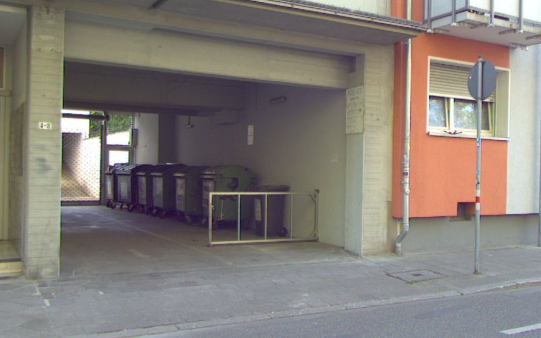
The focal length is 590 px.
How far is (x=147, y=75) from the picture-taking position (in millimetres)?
13527

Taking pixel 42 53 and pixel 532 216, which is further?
pixel 532 216

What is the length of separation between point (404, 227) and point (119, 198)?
11.2 metres

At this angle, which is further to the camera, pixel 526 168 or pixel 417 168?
pixel 526 168

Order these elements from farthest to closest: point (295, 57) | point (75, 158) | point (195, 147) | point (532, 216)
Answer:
point (75, 158) → point (195, 147) → point (532, 216) → point (295, 57)

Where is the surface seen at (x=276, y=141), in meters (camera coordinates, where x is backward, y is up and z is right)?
(-12.96, 0.58, 0.14)

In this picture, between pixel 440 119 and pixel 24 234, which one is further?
pixel 440 119

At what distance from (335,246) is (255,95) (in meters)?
4.99

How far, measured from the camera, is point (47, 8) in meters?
7.70

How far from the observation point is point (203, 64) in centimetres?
920

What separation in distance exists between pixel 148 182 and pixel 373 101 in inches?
360

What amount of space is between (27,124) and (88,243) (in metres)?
3.13

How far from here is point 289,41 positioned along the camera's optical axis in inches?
377

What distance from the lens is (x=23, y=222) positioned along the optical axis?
24.8 ft

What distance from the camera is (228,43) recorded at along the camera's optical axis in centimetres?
940

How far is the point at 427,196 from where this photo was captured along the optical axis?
1049 centimetres

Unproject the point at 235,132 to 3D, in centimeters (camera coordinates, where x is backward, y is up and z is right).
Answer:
(-1496, 89, -88)

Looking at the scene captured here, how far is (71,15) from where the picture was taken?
8268 mm

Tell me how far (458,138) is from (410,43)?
198 centimetres

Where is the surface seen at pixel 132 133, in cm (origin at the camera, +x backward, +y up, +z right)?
(-2149, 125, -500)

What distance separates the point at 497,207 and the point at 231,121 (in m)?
6.97

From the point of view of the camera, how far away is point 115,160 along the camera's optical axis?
21751 millimetres

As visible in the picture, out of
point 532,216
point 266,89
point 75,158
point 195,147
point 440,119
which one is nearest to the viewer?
point 440,119
